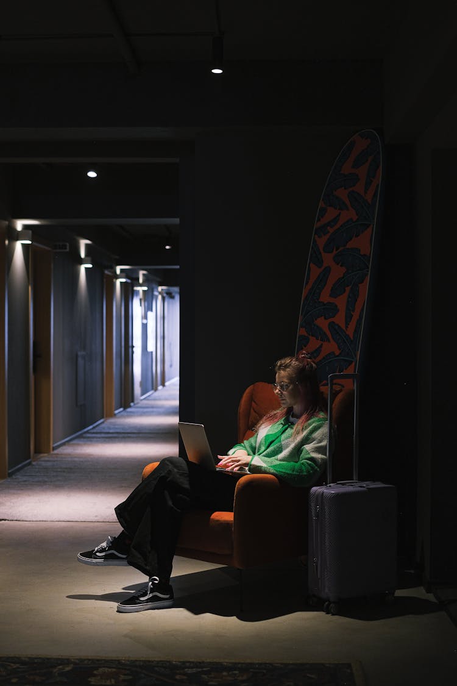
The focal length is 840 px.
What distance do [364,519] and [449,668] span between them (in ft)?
2.81

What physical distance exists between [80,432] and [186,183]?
654 centimetres

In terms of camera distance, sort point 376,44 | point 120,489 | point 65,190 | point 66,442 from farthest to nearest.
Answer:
point 66,442, point 65,190, point 120,489, point 376,44

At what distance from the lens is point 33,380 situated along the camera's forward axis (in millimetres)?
9555

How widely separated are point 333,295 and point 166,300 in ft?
76.2

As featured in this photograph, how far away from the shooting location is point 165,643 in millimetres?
3479

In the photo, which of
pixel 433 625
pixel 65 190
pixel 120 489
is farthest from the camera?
pixel 65 190

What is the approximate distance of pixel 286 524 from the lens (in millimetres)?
4012

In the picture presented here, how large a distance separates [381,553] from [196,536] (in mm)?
883

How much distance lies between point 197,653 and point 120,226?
9696 mm

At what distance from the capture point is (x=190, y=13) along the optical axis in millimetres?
4500

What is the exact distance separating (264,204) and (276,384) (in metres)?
1.40

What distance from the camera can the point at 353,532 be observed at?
12.8ft

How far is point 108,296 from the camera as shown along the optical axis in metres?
14.1

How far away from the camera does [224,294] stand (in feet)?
17.2

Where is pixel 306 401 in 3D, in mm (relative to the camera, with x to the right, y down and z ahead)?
(398, 298, 4285)

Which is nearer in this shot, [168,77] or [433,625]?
[433,625]

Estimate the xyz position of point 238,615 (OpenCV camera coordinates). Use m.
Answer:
(0.05, 1.26, 3.89)

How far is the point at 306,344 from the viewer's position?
16.3 feet

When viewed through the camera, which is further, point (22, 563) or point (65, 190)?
point (65, 190)

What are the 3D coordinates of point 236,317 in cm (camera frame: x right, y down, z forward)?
(5, -16, 524)

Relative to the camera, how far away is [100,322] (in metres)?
13.5

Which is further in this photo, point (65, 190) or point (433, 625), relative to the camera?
point (65, 190)
